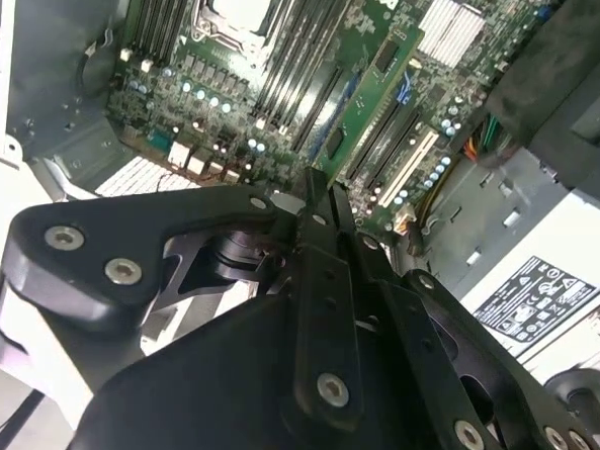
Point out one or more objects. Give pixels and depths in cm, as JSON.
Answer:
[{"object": "motherboard", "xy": [375, 21], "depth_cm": 32.5}]

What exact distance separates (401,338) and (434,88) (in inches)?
12.28

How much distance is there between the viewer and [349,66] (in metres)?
0.346

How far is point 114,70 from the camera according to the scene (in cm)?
37.3

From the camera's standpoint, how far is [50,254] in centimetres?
6.9

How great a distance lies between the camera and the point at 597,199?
22.9 cm

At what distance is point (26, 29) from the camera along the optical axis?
0.797 feet

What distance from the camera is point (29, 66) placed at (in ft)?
0.862

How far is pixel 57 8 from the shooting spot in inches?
10.29

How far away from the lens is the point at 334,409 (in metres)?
0.063

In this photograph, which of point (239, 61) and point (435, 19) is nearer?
point (435, 19)

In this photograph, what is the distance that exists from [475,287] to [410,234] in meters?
0.104

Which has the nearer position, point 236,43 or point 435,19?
point 435,19

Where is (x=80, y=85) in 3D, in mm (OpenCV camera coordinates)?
(-185, -118, 329)

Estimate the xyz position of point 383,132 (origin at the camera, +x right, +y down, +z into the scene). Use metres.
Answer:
(0.078, -0.085, 0.370)

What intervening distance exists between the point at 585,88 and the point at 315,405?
25.0cm

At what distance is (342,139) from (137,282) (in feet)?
0.392

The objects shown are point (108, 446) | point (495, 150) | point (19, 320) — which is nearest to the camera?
point (108, 446)
